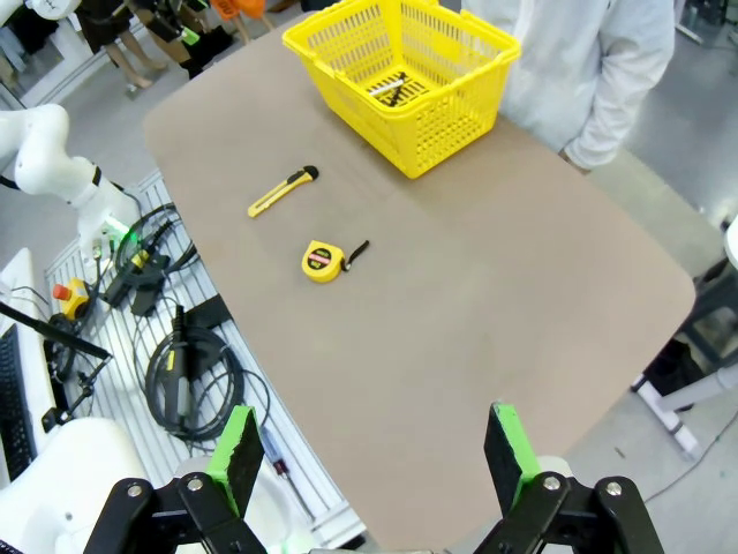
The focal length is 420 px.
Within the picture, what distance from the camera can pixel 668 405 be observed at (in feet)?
3.601

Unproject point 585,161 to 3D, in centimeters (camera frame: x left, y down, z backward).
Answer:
(-50.0, -28.9, -85.2)

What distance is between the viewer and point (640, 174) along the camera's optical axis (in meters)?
1.620

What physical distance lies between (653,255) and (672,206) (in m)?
1.399

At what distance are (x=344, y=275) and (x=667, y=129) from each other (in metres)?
2.082

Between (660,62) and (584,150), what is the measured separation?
0.949 feet

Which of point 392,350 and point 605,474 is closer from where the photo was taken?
point 392,350

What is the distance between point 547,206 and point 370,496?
49.9 centimetres

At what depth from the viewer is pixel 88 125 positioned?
281.1cm

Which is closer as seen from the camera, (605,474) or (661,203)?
(605,474)

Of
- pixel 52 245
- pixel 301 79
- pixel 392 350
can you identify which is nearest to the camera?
pixel 392 350

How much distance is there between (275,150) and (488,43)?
1.458ft

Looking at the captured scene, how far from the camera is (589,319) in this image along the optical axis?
1.730 feet

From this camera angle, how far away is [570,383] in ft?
1.635

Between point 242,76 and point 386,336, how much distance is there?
0.772 m

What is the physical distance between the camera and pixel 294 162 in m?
0.754

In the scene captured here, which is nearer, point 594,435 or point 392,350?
point 392,350

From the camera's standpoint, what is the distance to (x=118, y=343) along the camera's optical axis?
2.761ft

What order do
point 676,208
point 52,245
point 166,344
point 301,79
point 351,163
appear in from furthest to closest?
1. point 52,245
2. point 676,208
3. point 301,79
4. point 166,344
5. point 351,163

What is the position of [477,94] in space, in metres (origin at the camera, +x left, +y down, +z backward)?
(-0.161, -0.282, -0.559)

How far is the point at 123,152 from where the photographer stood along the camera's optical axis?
244.0cm

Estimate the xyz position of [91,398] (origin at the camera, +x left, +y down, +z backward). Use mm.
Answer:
(636, 259, -789)

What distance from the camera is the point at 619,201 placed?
1585mm
